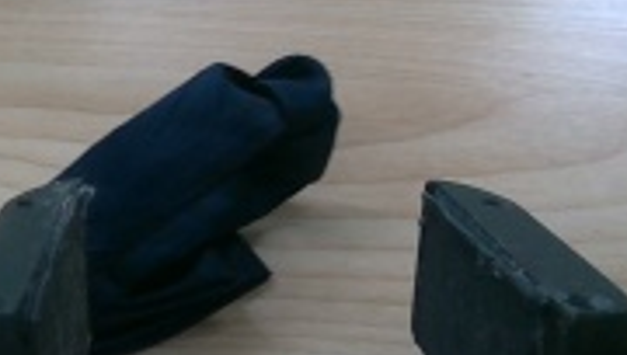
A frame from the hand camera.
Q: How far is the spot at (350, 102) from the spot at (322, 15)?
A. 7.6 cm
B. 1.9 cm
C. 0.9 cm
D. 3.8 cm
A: D. 3.8 cm
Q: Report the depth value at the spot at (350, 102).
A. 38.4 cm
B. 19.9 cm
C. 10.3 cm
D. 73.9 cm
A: B. 19.9 cm
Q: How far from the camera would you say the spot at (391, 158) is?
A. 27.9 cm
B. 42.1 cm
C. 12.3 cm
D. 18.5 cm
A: D. 18.5 cm
